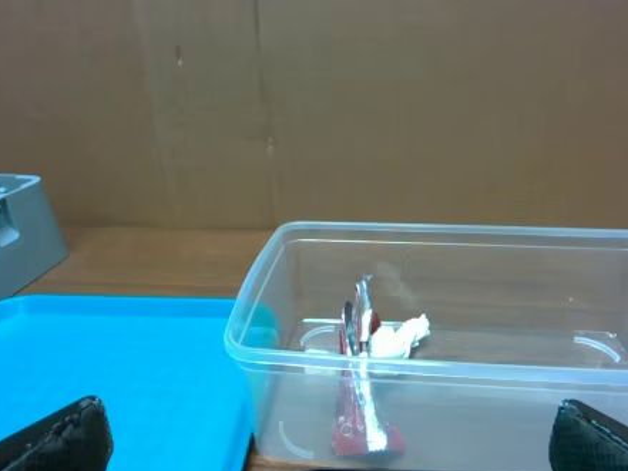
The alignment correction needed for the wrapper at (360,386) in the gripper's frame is 1.7 cm to the right and 9.9 cm down.
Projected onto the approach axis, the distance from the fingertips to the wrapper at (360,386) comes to 12.7 cm.
